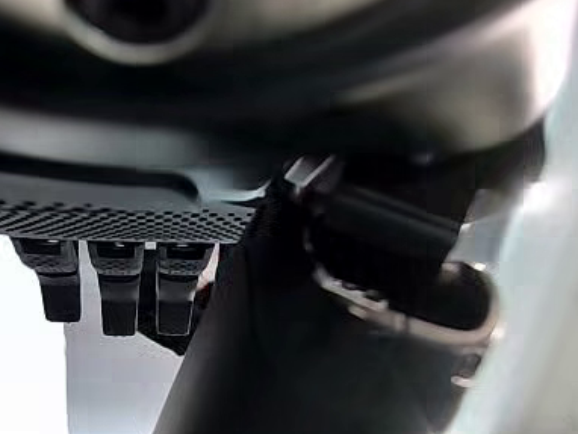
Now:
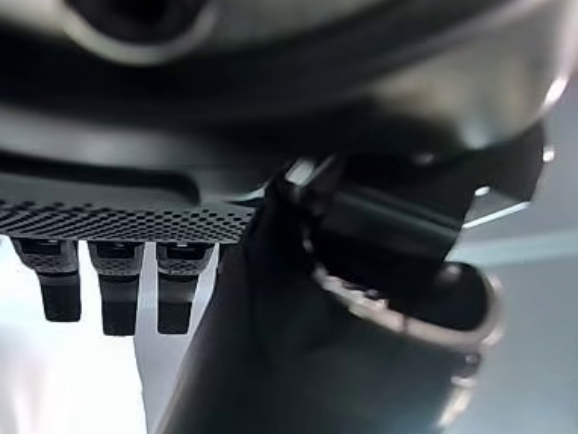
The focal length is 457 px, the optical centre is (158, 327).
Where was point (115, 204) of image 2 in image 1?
on the gripper
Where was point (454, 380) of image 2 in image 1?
on the gripper
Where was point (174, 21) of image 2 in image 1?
on the gripper
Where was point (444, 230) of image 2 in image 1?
on the gripper
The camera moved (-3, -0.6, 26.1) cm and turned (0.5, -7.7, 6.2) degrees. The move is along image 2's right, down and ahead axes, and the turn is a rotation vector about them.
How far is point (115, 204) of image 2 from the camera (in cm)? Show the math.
Match in image 1: it moves with the camera, so can't triangulate
Depth ≈ 7.8 cm
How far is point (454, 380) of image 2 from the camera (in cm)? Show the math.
Match in image 1: it moves with the camera, so can't triangulate
Depth ≈ 6.9 cm
